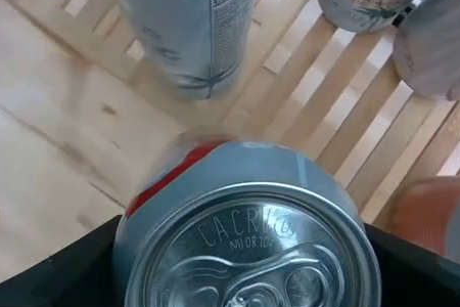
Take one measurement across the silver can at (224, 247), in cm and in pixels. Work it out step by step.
Real span: about 5.9 cm
Edges: (115, 247), (371, 249)
Span in the image = sqrt((371 - 115)^2 + (249 - 247)^2) = 256 px
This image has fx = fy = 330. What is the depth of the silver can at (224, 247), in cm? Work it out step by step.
Distance from the camera = focal length * real span / span in the image = 330 * 5.9 / 256 = 7.6 cm
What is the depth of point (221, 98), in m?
0.220
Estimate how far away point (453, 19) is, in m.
0.156
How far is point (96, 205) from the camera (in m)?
0.387
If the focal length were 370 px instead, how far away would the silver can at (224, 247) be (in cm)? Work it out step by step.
Distance from the camera = focal length * real span / span in the image = 370 * 5.9 / 256 = 8.5 cm
